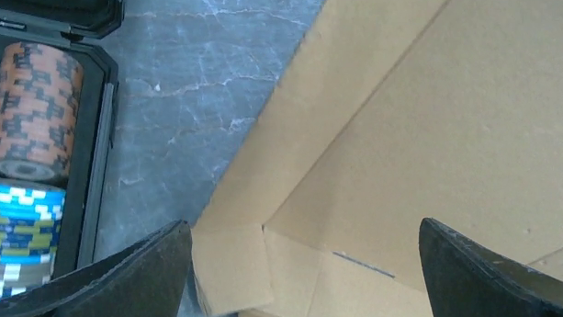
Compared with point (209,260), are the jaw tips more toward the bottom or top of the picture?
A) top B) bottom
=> A
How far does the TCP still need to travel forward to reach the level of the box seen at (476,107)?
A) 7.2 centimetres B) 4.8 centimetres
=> A
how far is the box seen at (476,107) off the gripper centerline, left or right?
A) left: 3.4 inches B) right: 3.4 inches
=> B
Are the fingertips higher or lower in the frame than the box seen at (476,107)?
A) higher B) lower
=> B
